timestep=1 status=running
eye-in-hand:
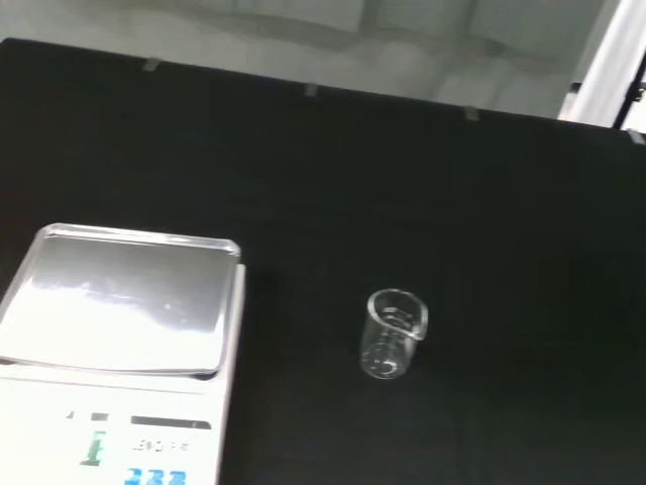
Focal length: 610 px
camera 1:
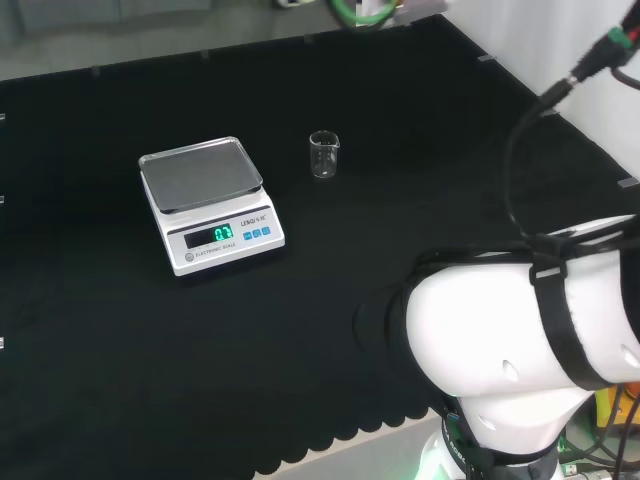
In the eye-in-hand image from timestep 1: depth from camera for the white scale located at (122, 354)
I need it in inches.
Maybe 19.4 inches.
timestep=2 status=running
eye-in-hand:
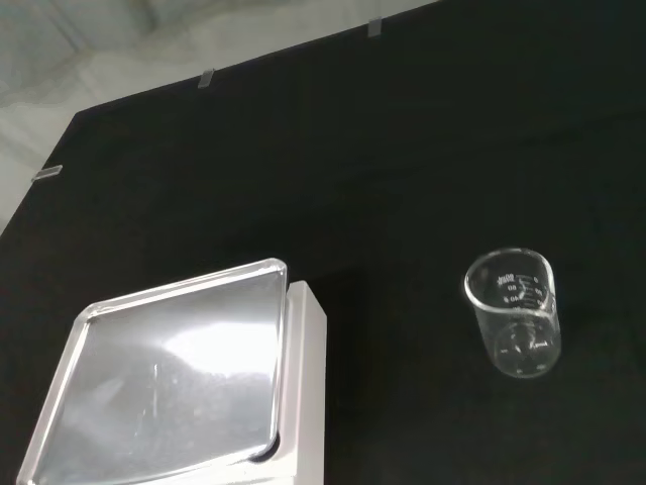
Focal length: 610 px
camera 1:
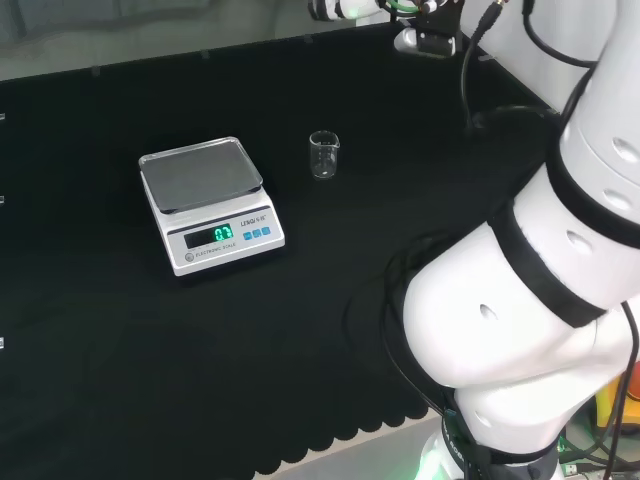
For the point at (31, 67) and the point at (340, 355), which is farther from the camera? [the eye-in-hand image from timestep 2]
It's the point at (31, 67).
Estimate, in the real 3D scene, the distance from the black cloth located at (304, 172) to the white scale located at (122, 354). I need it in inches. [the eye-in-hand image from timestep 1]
My estimate is 16.2 inches.
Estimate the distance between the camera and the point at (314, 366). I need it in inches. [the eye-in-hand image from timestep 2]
Roughly 17.6 inches.
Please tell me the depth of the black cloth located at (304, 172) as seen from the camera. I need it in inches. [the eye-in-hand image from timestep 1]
It's roughly 33.0 inches from the lens.
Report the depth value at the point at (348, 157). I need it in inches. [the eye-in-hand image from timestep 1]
34.6 inches, roughly.
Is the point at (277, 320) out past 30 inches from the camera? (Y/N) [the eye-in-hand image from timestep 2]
N.
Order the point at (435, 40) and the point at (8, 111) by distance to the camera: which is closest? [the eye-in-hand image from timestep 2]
It's the point at (435, 40).
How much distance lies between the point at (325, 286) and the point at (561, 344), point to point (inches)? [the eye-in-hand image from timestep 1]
Close to 10.3 inches.
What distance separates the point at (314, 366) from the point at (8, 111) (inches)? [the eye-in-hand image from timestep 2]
That's roughly 42.5 inches.
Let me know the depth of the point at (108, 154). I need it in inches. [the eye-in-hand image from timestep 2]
Maybe 33.5 inches.
